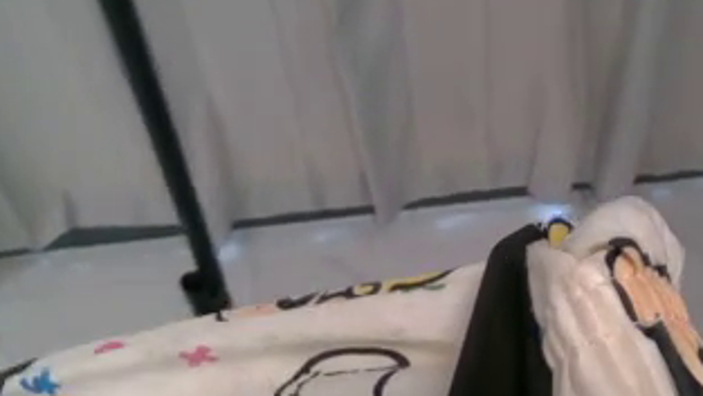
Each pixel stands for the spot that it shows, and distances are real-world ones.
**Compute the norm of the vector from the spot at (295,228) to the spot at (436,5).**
24.0 inches

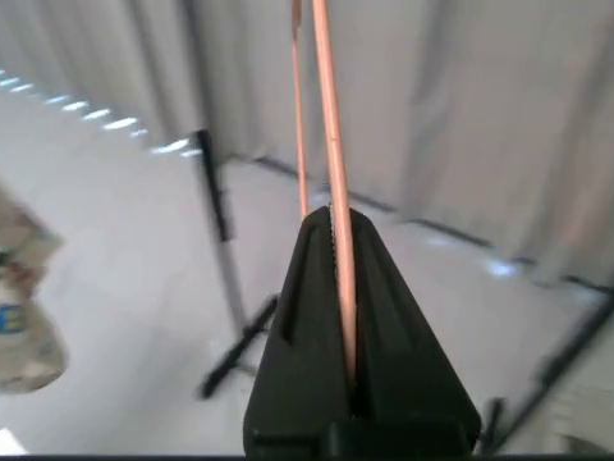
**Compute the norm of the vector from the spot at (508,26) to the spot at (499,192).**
21.2 inches

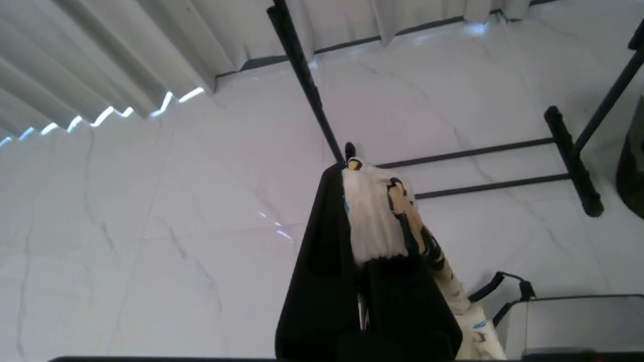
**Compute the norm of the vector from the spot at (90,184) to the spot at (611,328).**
79.4 inches

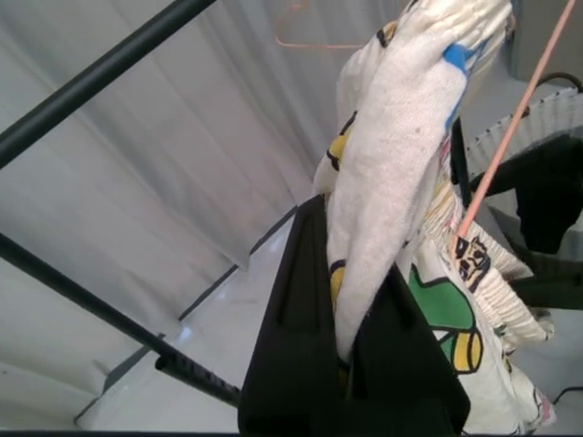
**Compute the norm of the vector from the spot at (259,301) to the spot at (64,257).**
27.4 inches

